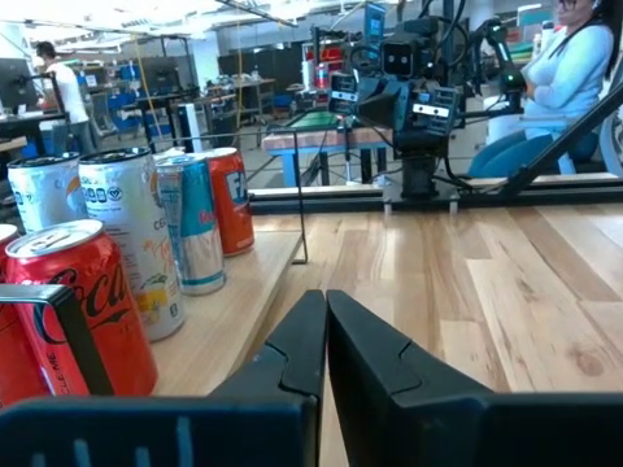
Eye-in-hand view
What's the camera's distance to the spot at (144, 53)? About 160.6 inches from the camera.
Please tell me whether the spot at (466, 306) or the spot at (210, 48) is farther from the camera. The more distant is the spot at (210, 48).
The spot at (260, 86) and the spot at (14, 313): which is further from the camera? The spot at (260, 86) is the farther one.
